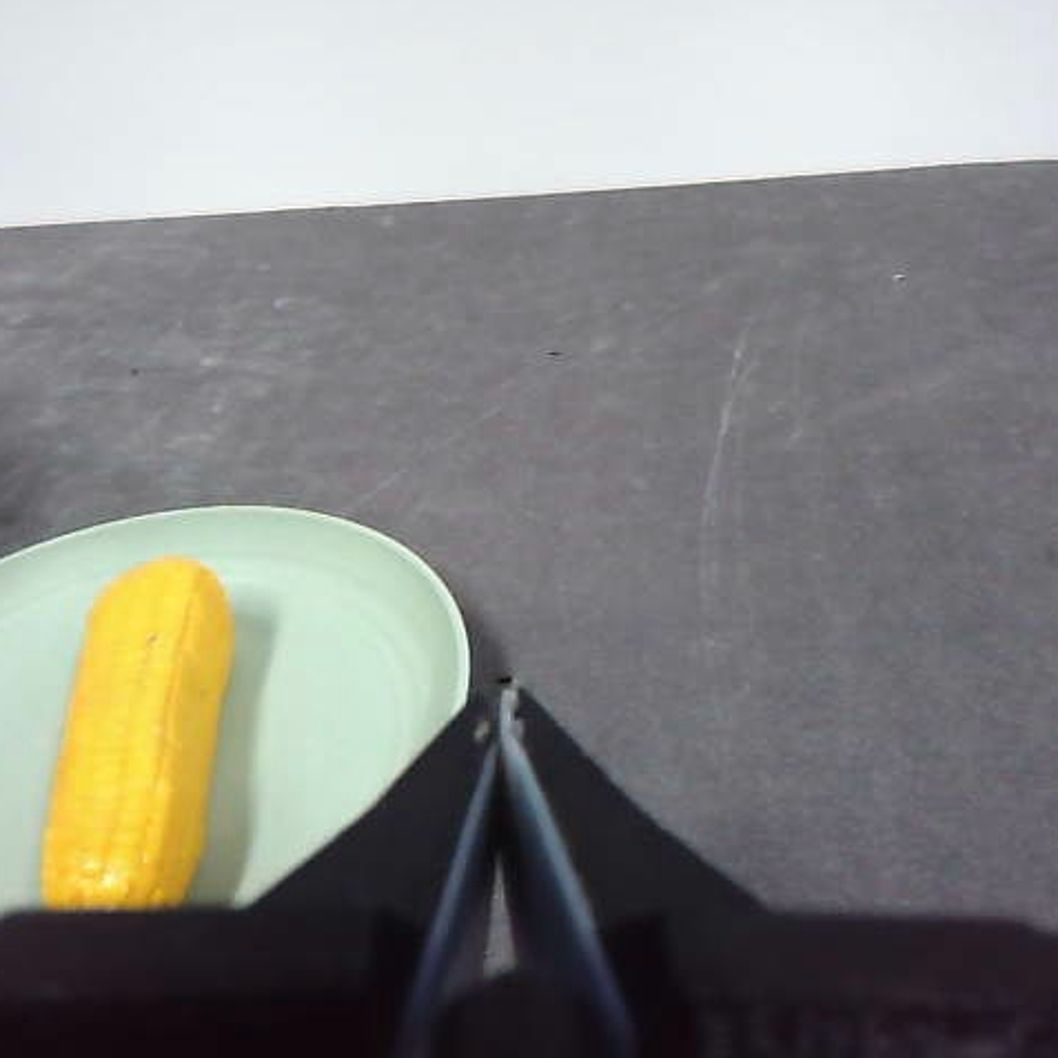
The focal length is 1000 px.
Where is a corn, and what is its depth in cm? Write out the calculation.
Location: (125, 826)
Edges: (64, 724), (213, 746)
Span in pixels = √((213 − 64)² + (746 − 724)²) = 151 px
True span ≈ 3.8 cm
Distance = focal length × true span ÷ span in pixels = 1000 × 3.8 ÷ 151 = 25.2 cm
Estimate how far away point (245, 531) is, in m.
0.36
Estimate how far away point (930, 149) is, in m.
0.72
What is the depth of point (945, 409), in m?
0.43
